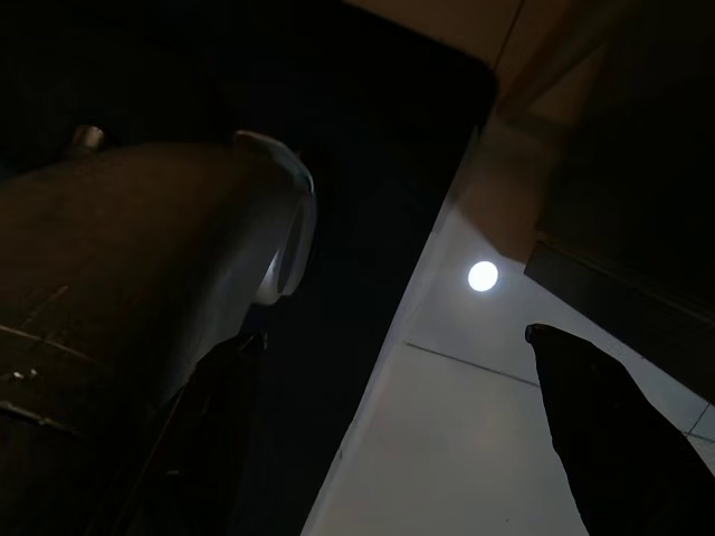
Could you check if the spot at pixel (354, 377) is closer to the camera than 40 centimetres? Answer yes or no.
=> No
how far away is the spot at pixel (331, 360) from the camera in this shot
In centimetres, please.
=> 65.2 centimetres
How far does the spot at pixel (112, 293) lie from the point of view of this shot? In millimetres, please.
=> 99 millimetres
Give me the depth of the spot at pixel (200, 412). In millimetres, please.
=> 73 millimetres
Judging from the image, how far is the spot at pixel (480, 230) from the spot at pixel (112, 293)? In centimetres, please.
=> 58.3 centimetres
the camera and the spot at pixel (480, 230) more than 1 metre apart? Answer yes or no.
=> No
